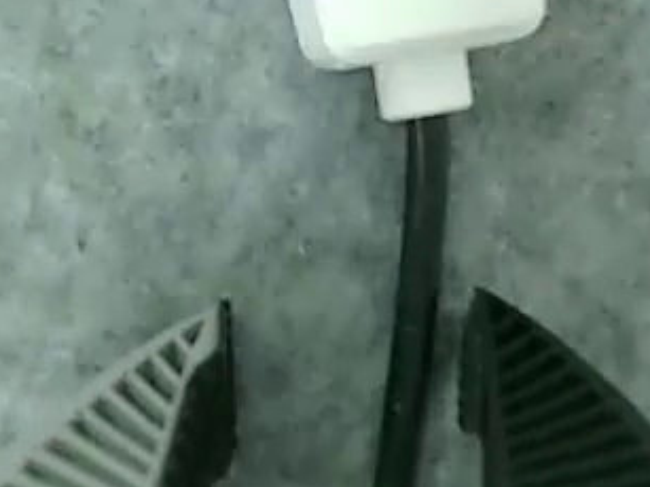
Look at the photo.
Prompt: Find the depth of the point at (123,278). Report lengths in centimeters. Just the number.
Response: 11.3

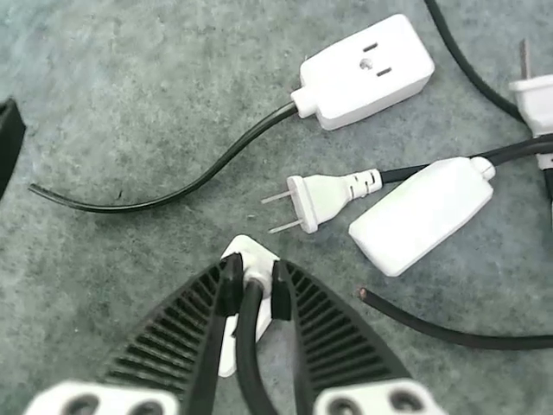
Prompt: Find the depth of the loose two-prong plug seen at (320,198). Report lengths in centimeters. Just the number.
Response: 15.9

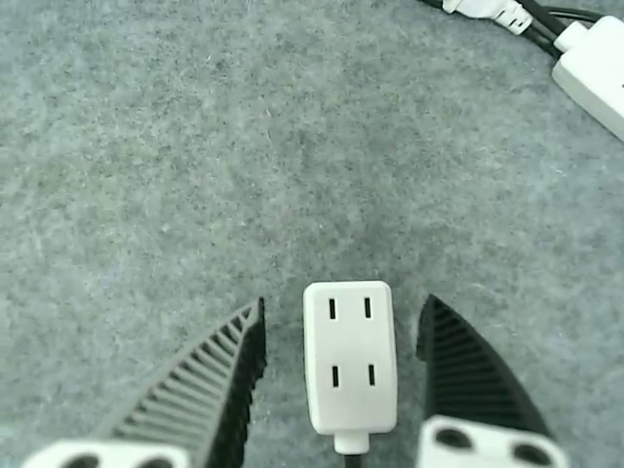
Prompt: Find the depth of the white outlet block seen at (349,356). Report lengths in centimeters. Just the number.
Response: 14.5

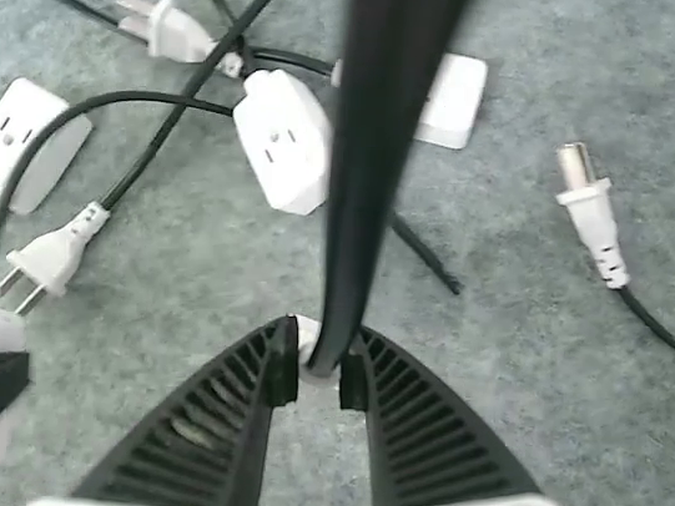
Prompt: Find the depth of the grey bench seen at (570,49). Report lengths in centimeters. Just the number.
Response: 22.3

